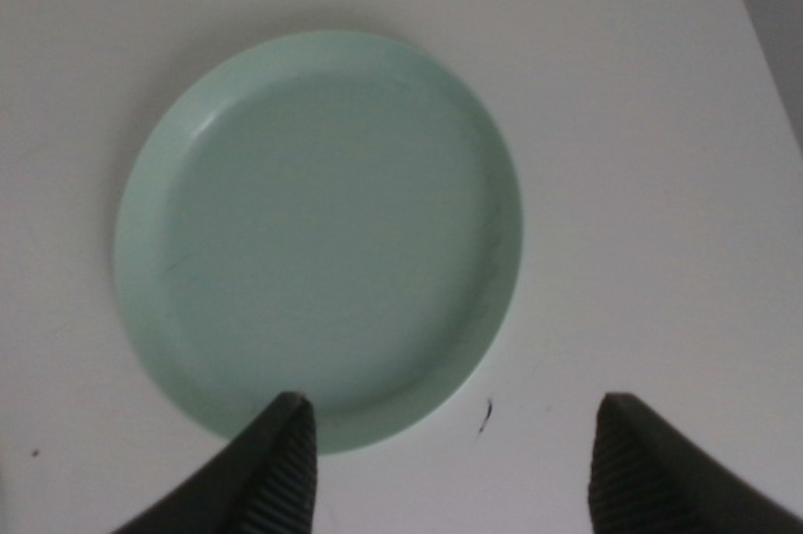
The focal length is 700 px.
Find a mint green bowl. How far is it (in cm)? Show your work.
Position in the image: (320, 228)
Opposite edges: (120, 208), (515, 269)
Span in the image = sqrt((515 - 120)^2 + (269 - 208)^2) = 400 px
True span ≈ 19.7 cm
Distance = focal length * true span / span in the image = 700 * 19.7 / 400 = 34.5 cm
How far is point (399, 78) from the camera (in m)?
0.336
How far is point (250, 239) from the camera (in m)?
0.341
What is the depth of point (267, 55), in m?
0.346
